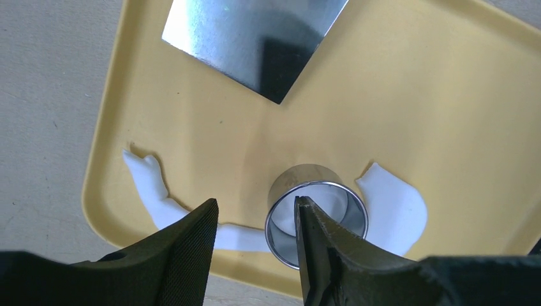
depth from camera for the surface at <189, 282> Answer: 90 mm.
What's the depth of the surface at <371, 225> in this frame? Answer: 197 mm.
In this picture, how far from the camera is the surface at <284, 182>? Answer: 173 mm.
